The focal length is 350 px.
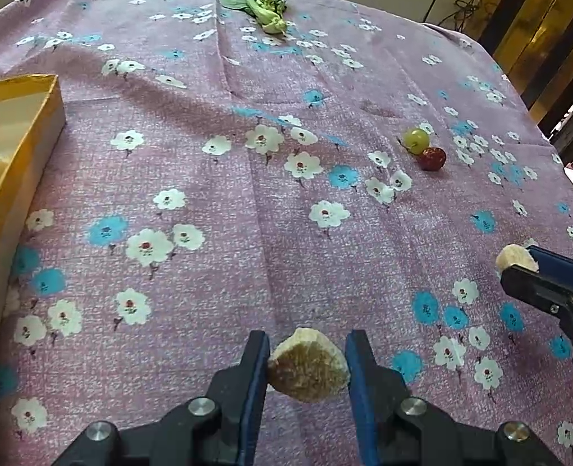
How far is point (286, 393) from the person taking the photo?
0.357 ft

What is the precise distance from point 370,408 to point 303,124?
0.245m

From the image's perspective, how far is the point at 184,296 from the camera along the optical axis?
6.88 inches

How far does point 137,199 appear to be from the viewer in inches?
8.03

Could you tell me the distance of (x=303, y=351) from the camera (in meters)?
0.107

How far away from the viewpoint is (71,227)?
18.2 cm

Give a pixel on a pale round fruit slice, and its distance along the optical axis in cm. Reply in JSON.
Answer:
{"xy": [307, 366], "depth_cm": 10.7}

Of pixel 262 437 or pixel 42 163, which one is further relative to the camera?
pixel 42 163

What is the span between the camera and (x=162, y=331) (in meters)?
0.161

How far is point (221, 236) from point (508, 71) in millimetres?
1437

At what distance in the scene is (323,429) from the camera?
0.486 ft

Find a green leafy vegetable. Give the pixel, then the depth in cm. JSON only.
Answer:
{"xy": [257, 3], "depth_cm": 41.3}

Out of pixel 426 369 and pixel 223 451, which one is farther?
pixel 426 369

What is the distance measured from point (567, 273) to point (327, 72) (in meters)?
0.309

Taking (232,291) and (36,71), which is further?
(36,71)

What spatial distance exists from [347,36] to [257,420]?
1.665 ft

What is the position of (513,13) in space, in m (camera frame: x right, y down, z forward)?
(0.905, -0.925, 0.967)

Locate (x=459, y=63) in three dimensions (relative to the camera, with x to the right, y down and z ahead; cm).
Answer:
(31.0, -31.6, 51.7)

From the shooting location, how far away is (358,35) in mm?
463

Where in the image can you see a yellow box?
[5, 224]
